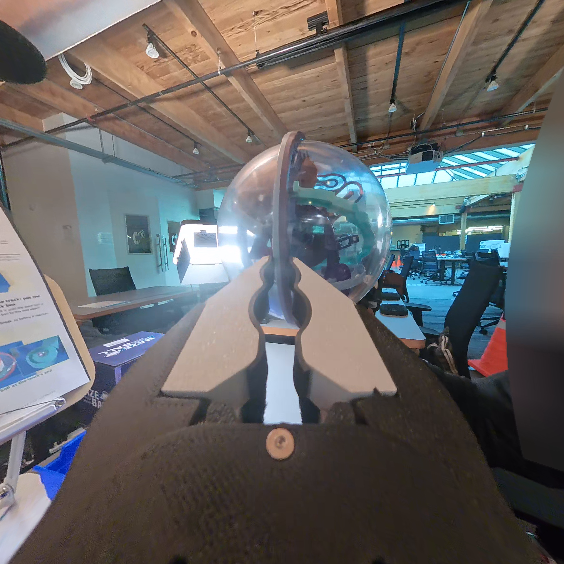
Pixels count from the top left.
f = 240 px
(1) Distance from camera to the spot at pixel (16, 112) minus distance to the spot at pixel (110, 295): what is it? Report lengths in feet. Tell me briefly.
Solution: By about 5.0 feet.
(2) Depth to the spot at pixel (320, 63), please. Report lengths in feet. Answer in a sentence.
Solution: The spot at pixel (320, 63) sits about 9.9 feet away.
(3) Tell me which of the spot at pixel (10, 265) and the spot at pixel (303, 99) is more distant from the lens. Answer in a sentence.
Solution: The spot at pixel (303, 99) sits farther back.
